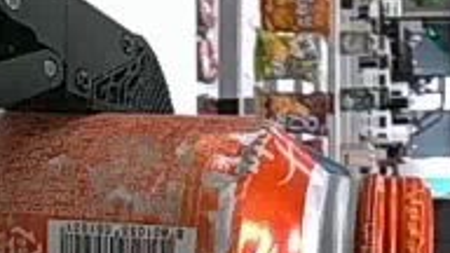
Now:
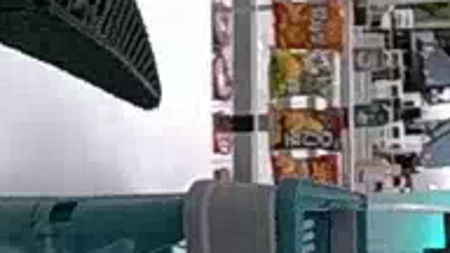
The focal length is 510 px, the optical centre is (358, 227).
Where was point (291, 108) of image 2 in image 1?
[278, 92]
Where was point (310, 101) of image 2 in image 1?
[296, 85]
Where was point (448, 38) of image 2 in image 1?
[437, 27]
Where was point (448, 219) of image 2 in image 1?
[436, 205]
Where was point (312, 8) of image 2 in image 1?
out of view
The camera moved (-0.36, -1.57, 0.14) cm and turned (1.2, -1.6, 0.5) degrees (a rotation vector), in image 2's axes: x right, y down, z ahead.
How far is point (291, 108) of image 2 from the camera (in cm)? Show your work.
In image 1: (278, 92)
Lens distortion: small
Without the rotation = (278, 92) rotated by (-1.2, 1.6, -0.5) degrees = (292, 105)
Shift in y = 105 - 108 = -3 px, too small to triangulate
Depth ≈ 161.6 cm
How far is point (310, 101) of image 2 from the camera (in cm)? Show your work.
In image 1: (296, 85)
Lens distortion: small
Without the rotation = (296, 85) rotated by (-1.2, 1.6, -0.5) degrees = (310, 97)
Shift in y = 97 - 101 = -4 px, too small to triangulate
Depth ≈ 167.3 cm
